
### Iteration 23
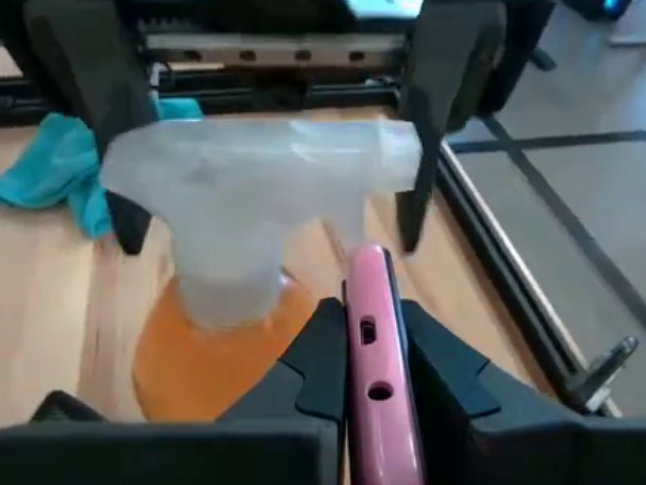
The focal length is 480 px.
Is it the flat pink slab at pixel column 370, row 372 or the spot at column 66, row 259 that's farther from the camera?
Farther: the spot at column 66, row 259
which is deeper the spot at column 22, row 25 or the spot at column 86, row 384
The spot at column 86, row 384 sits farther back.
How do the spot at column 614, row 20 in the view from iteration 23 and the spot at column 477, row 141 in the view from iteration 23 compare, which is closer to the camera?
Should be the spot at column 477, row 141 in the view from iteration 23.
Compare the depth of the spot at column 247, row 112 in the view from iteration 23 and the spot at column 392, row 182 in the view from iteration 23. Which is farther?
That's the spot at column 247, row 112 in the view from iteration 23.

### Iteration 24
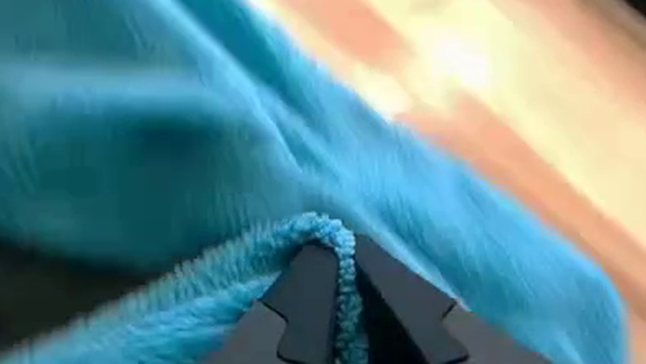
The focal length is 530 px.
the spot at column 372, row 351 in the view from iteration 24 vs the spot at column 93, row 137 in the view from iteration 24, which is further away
The spot at column 93, row 137 in the view from iteration 24, by depth.
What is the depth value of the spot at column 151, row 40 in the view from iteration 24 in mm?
The spot at column 151, row 40 in the view from iteration 24 sits about 136 millimetres away.
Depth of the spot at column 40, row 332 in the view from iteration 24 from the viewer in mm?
The depth is 113 millimetres.
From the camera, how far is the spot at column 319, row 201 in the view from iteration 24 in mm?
Roughly 131 millimetres from the viewpoint.
